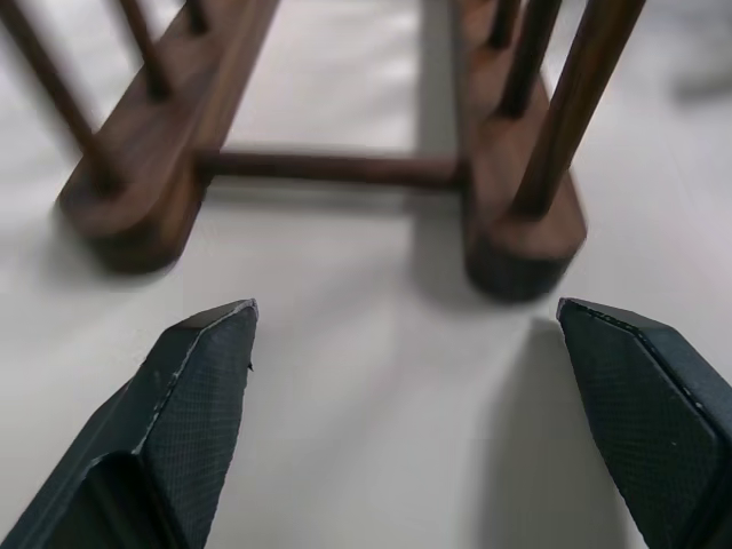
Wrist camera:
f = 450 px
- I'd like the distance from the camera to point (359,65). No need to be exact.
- 6 inches.
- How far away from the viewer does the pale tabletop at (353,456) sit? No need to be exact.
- 3 inches.
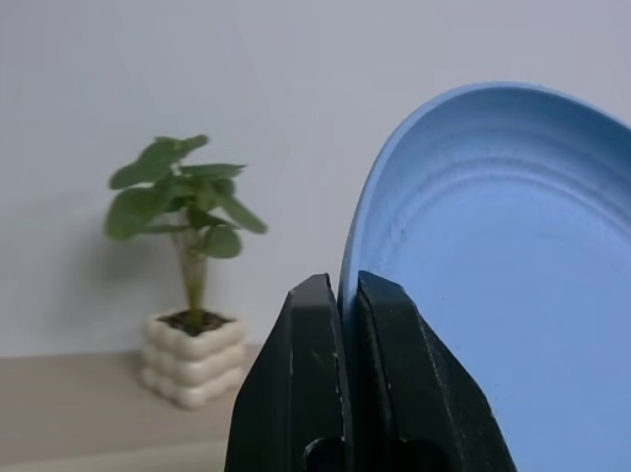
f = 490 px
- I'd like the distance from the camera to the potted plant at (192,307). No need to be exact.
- 21 inches.
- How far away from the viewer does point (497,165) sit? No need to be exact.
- 7 inches.
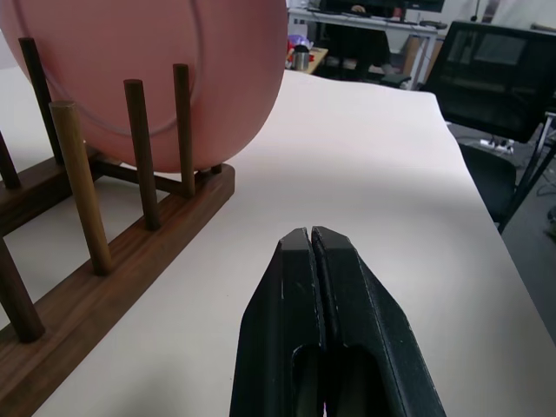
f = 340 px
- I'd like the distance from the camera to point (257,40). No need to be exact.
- 7 inches.
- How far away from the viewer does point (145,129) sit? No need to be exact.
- 6 inches.
